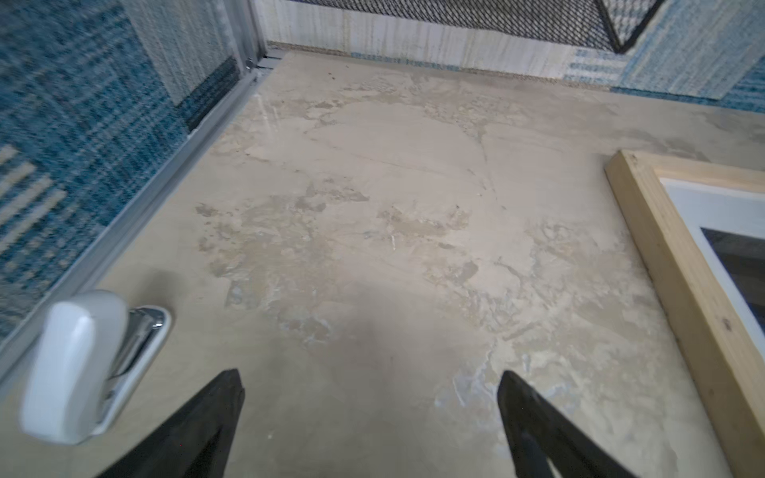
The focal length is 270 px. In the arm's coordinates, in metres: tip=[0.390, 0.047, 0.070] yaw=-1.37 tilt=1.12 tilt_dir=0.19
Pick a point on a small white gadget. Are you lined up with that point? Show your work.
Small white gadget: pixel (82, 363)
Going straight down, the gripper lands at: (363, 407)
Offset right in the picture ≈ -0.124 m
Offset up in the picture ≈ 0.013 m
Picture right, in the arm's axes = (cos(yaw), sin(yaw)) = (cos(-1.37), sin(-1.37)) = (0.199, -0.980)
Picture up, in the arm's axes = (-sin(yaw), cos(yaw)) = (0.980, 0.199)
Move = offset right * picture right + offset up * picture up = -0.124 * (0.199, -0.980) + 0.013 * (0.980, 0.199) = (-0.012, 0.124) m
Target = tip + move = (0.390, 0.047) + (-0.012, 0.124) = (0.378, 0.171) m
Length of the move = sqrt((-0.012)^2 + 0.124^2) = 0.125 m
Lined up (within 0.02 m)? 0.125 >= 0.02, so no
